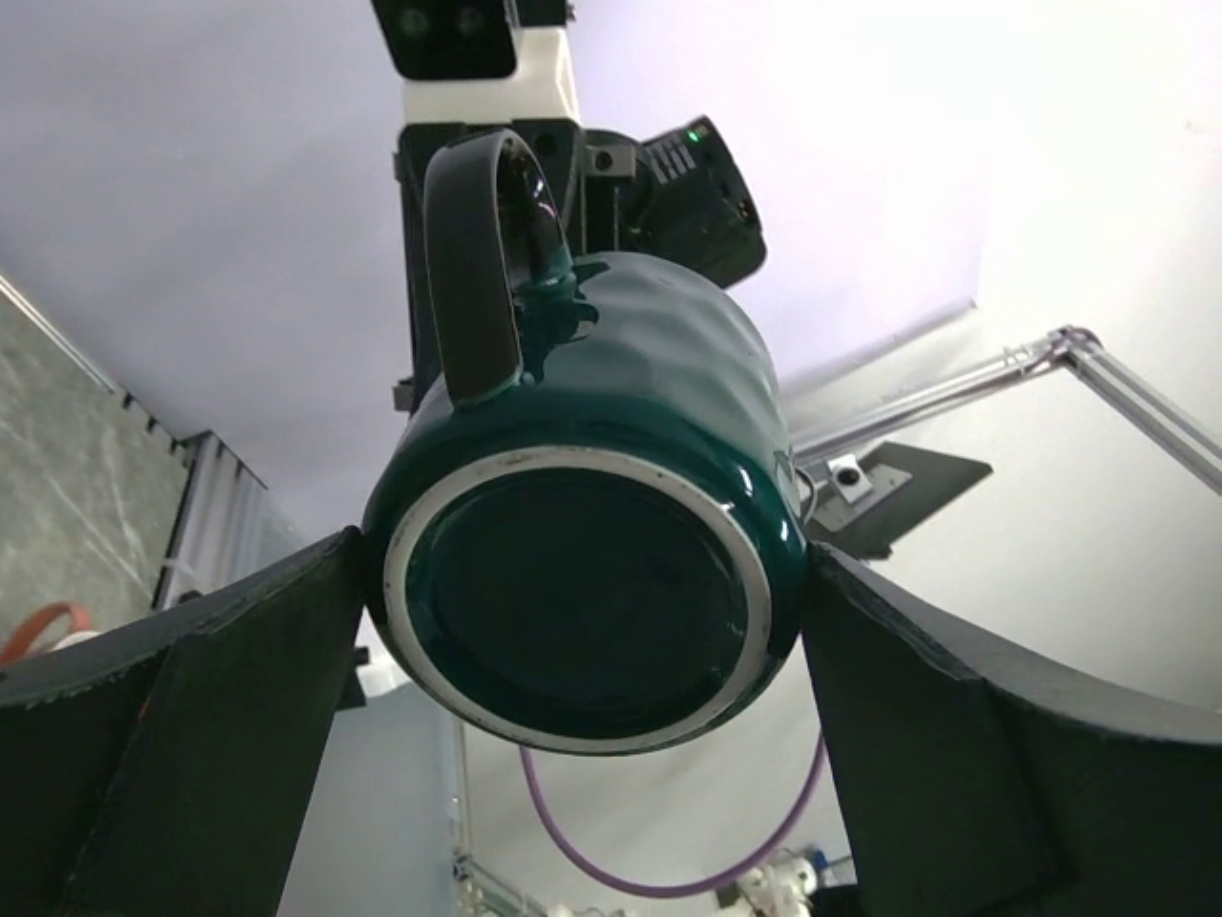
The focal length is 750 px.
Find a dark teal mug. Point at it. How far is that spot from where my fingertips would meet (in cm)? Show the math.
Where the fingertips would meet: pixel (578, 552), depth: about 14.9 cm
Dark teal mug: pixel (587, 543), depth: about 12.5 cm
Ahead = object depth - fingertip depth = 12.5 - 14.9 = -2.4 cm
Right of the fingertips: about 0.2 cm
Down from the fingertips: about -0.4 cm
Straight-line distance = sqrt(ahead^2 + right^2 + down^2) = sqrt((-2.4)^2 + 0.2^2 + (-0.4)^2) = 2.4 cm
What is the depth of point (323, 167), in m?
0.60
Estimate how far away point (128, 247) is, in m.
0.60
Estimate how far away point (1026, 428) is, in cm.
112.0
